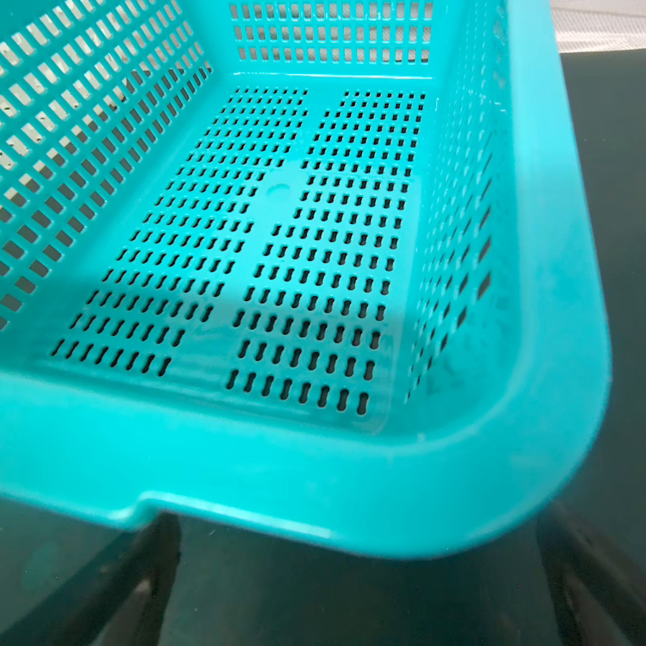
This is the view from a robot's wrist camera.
How far is the teal basket at pixel (216, 464) laterally from where the fingertips are? Roughly is fine.
Left: 2cm
